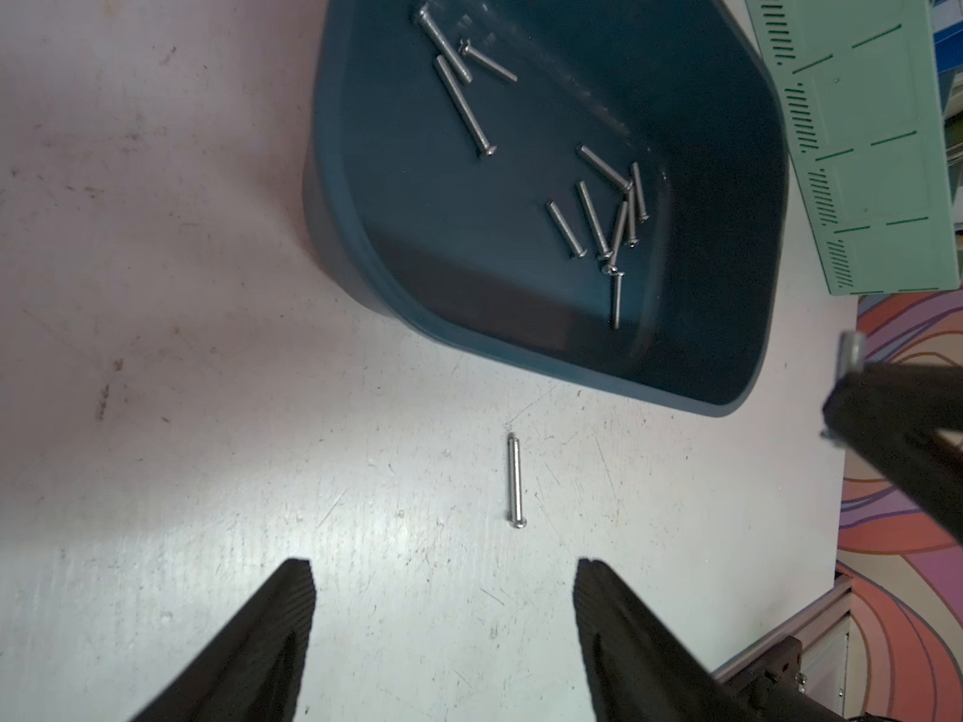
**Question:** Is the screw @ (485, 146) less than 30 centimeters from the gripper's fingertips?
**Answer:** yep

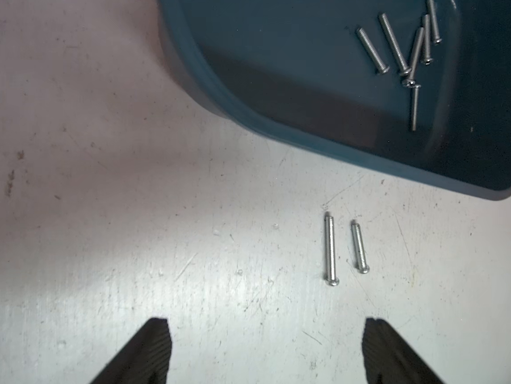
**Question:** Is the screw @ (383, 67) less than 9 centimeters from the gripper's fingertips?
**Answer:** nope

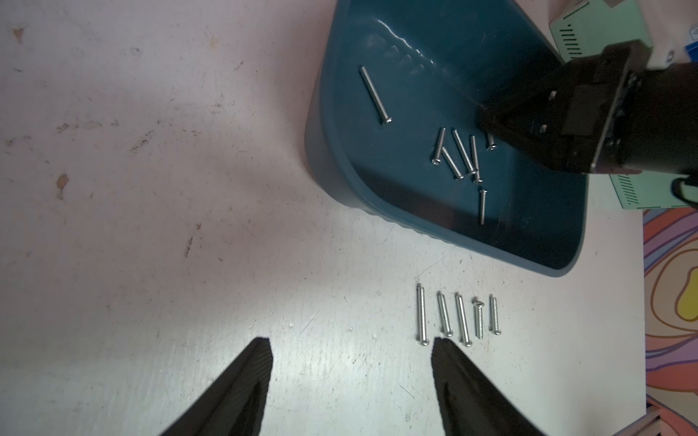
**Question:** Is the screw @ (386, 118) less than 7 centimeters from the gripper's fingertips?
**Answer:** nope

